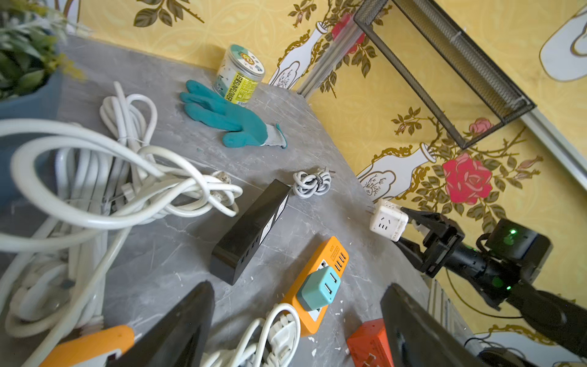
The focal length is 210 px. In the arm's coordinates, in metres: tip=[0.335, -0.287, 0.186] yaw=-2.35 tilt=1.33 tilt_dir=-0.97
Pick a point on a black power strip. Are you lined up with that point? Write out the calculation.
Black power strip: pixel (233, 253)
Spot straight below the gripper: (179, 349)
Offset right in the image: about 0.013 m
Offset up in the image: about 0.072 m
Image right, in the arm's axes = (cos(yaw), sin(yaw)) = (cos(-2.35), sin(-2.35)) = (-0.703, -0.711)
Image up, in the arm's axes = (-sin(yaw), cos(yaw)) = (0.711, -0.703)
Move = offset right * image right + offset up * image up = 0.013 * (-0.703, -0.711) + 0.072 * (0.711, -0.703) = (0.042, -0.060) m
Goal = tip + move = (0.335, -0.287) + (0.042, -0.060) = (0.377, -0.347) m
Length of the move = sqrt(0.042^2 + (-0.060)^2) = 0.073 m
Lined up (within 0.02 m)? 0.073 >= 0.02, so no
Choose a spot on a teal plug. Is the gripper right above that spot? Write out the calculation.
Teal plug: pixel (316, 292)
Spot straight below the gripper: (179, 349)
Offset right in the image: about 0.117 m
Offset up in the image: about 0.051 m
Image right, in the arm's axes = (cos(yaw), sin(yaw)) = (cos(-2.35), sin(-2.35)) = (-0.703, -0.711)
Image up, in the arm's axes = (-sin(yaw), cos(yaw)) = (0.711, -0.703)
Move = offset right * image right + offset up * image up = 0.117 * (-0.703, -0.711) + 0.051 * (0.711, -0.703) = (-0.046, -0.119) m
Goal = tip + move = (0.335, -0.287) + (-0.046, -0.119) = (0.289, -0.406) m
Length of the move = sqrt((-0.046)^2 + (-0.119)^2) = 0.128 m
Lined up (within 0.02 m)? 0.128 >= 0.02, so no
